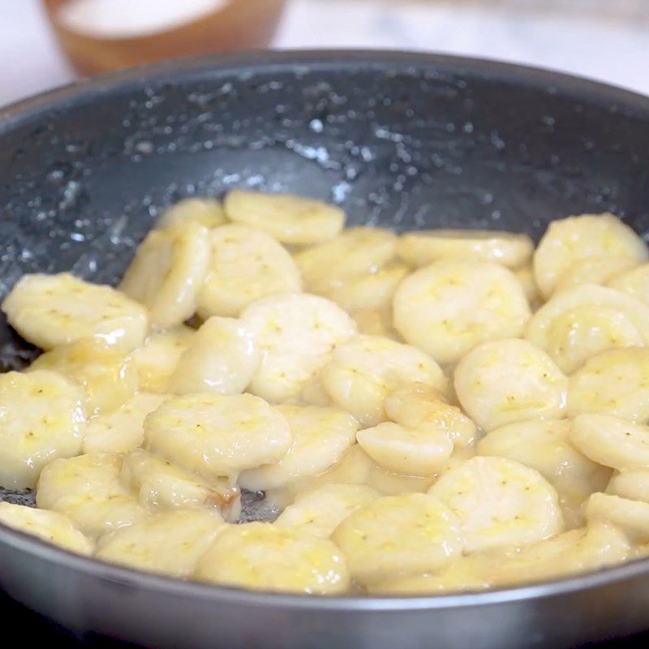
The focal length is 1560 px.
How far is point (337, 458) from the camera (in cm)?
40.8
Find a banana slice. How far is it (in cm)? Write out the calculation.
Pixel: (274, 561)
Endpoints: (203, 555), (347, 569)
Size in pixels = sqrt((347 - 203)^2 + (569 - 555)^2) = 145 px
Real size: about 3.2 cm
Depth = focal length * real size / size in pixels = 1560 * 3.2 / 145 = 34.4 cm
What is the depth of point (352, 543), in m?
0.357
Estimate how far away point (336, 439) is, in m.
0.409
